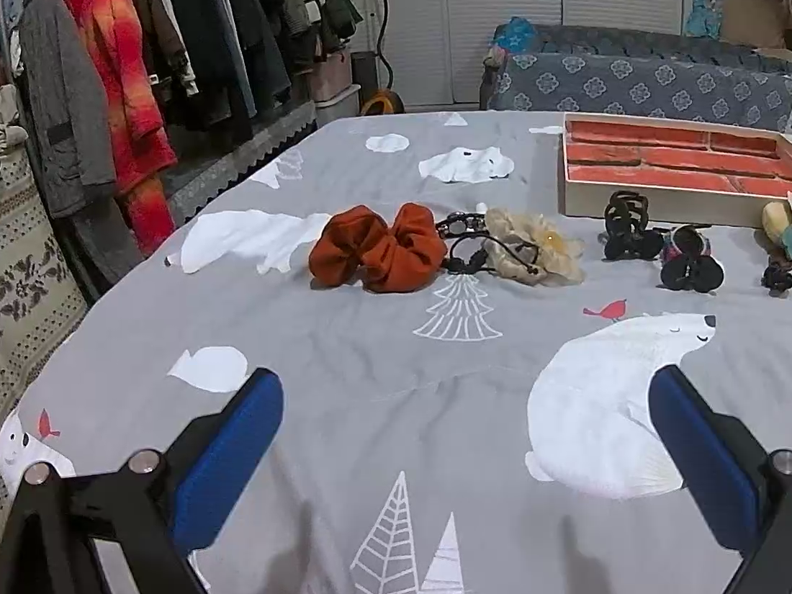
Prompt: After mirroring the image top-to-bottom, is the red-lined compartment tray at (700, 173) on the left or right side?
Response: Right

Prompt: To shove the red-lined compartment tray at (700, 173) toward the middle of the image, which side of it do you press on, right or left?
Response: Right

